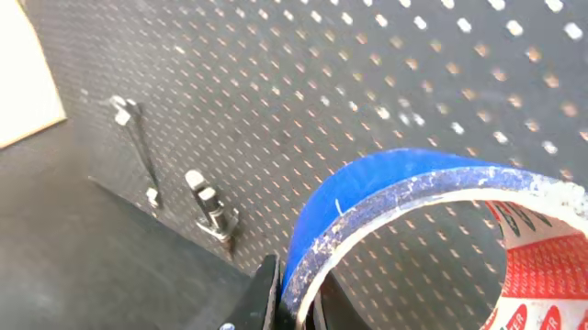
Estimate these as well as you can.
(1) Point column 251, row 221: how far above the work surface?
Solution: roughly 4.2 inches
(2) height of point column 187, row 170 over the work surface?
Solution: roughly 5.8 inches
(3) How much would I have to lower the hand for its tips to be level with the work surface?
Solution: roughly 12.1 inches
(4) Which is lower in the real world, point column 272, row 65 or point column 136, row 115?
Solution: point column 136, row 115
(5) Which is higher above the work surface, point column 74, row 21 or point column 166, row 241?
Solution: point column 74, row 21
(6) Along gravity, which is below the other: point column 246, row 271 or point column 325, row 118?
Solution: point column 246, row 271
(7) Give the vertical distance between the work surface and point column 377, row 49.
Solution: roughly 12.5 inches
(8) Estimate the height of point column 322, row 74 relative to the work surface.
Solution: roughly 11.6 inches
